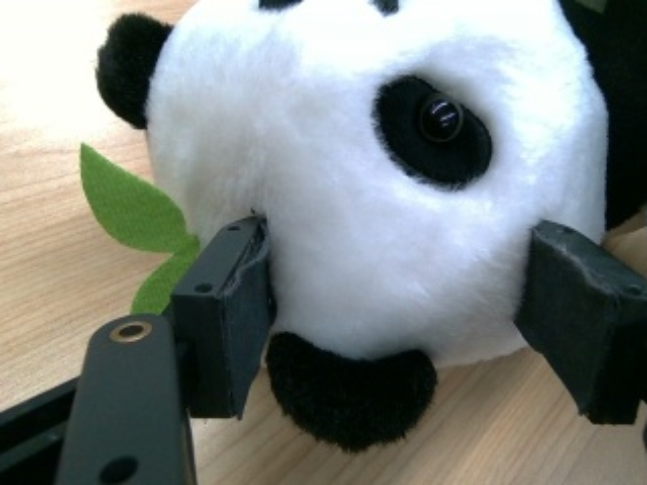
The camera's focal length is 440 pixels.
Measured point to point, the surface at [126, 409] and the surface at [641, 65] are 125 millimetres apart.
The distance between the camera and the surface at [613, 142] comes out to 106 millimetres.
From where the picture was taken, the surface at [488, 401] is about 153 millimetres away.
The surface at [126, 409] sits 52 millimetres from the camera.
